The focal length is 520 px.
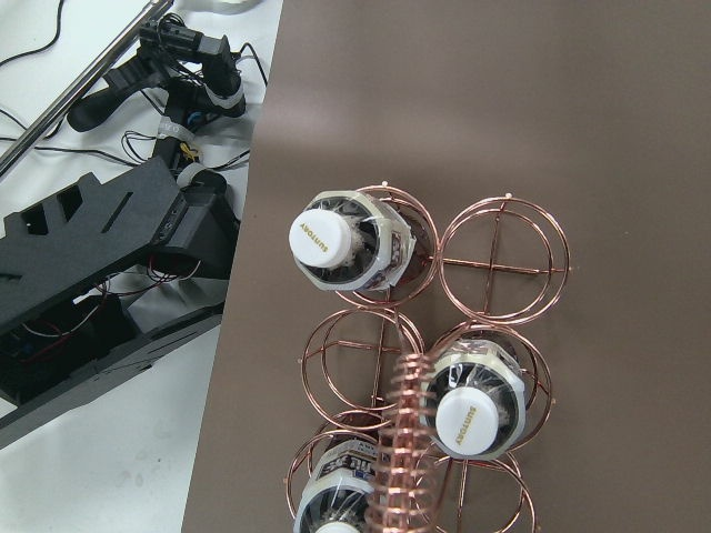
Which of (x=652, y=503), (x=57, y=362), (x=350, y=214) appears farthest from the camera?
(x=57, y=362)

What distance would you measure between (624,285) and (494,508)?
0.733ft

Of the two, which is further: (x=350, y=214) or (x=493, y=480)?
(x=493, y=480)

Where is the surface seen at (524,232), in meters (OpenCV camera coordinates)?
(0.149, -0.033, 0.456)

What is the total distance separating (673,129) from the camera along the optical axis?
0.44m

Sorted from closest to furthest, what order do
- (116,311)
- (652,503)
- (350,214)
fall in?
(350,214) < (652,503) < (116,311)

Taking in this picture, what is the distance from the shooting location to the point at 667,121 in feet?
1.44

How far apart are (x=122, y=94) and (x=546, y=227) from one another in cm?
45.4

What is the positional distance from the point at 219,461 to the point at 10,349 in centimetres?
23.6

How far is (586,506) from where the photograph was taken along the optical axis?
0.44 m

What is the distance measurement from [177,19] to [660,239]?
496 mm

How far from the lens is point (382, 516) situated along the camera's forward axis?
274 millimetres

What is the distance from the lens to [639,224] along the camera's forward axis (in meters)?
0.44

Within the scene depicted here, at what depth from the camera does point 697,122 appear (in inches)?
17.12

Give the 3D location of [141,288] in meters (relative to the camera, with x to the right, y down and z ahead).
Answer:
(-0.248, 0.022, 0.599)

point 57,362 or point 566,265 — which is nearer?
point 566,265

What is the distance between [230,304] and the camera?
0.50m

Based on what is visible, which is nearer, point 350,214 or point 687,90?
point 350,214

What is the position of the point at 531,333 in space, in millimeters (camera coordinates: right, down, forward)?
(154, 56, 453)

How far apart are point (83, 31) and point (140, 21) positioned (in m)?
0.10

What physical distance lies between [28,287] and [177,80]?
0.873 feet

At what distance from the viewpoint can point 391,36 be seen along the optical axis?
480 millimetres

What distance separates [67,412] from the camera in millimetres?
630
